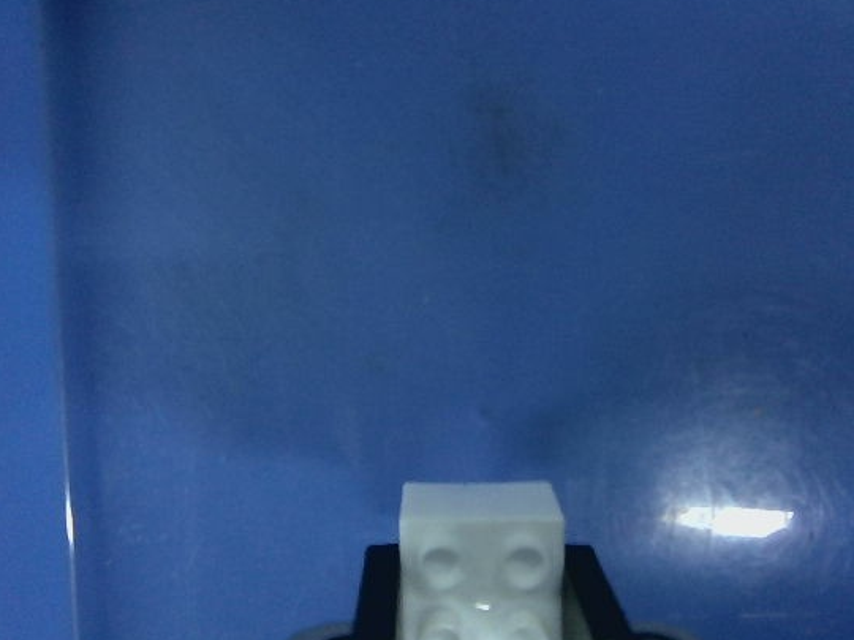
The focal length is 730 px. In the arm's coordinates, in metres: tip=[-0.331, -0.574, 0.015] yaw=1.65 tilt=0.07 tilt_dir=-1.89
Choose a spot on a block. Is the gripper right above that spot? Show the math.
Block: pixel (483, 545)
Where the gripper would land: (486, 583)
Error right in the picture ≈ -0.001 m
Error up in the picture ≈ 0.015 m
Picture right, in the arm's axes = (cos(yaw), sin(yaw)) = (cos(1.65), sin(1.65)) = (-0.079, 0.997)
Picture up, in the arm's axes = (-sin(yaw), cos(yaw)) = (-0.997, -0.079)
Move = error right × picture right + error up × picture up = -0.001 × (-0.079, 0.997) + 0.015 × (-0.997, -0.079) = (-0.015, -0.002) m
New position = tip + move = (-0.331, -0.574) + (-0.015, -0.002) = (-0.346, -0.576) m
Length of the move = √((-0.015)² + (-0.002)²) = 0.015 m
Lined up (within 0.02 m)? 0.015 < 0.02, so yes
